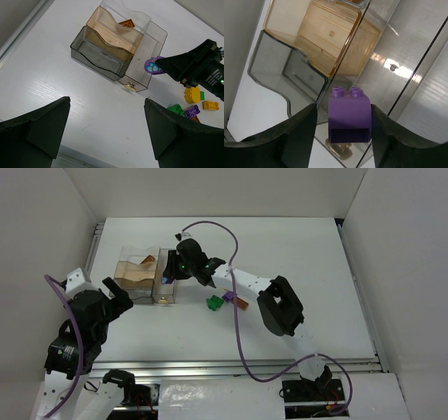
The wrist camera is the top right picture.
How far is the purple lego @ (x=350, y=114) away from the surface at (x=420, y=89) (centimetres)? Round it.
12 cm
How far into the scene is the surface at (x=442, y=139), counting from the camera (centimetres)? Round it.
18 cm
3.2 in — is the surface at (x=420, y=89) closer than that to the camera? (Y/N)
N
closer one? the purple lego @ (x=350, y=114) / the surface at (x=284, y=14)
the purple lego @ (x=350, y=114)
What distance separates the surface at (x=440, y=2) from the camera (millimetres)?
190 mm
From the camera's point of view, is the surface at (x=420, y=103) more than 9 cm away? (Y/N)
Y
